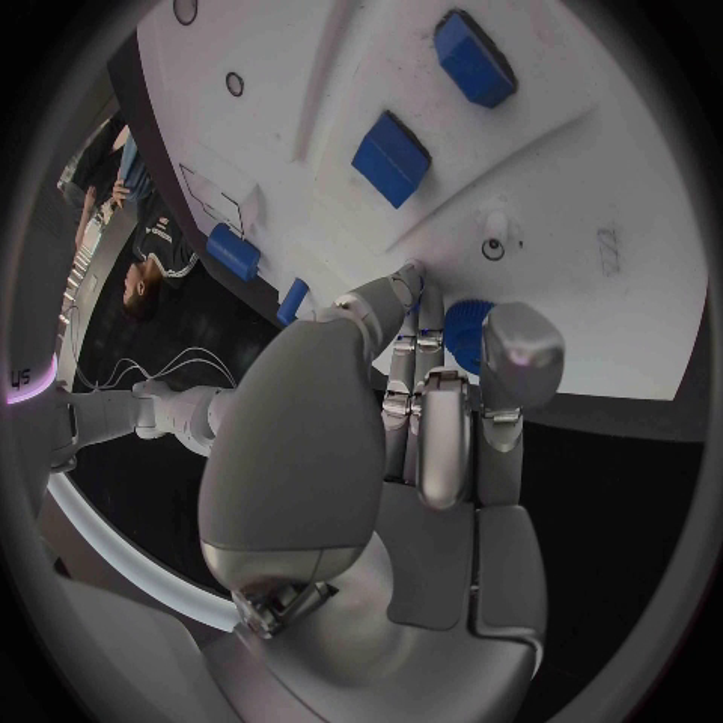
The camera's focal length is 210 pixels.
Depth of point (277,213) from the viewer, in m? 0.136 m.
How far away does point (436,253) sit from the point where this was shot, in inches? 4.0 in from the camera.
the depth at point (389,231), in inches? It's 3.8 in away.
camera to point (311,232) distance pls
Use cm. Approximately 14.0 cm.
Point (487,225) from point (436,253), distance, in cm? Close to 3.6 cm.
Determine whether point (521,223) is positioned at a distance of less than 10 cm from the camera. yes
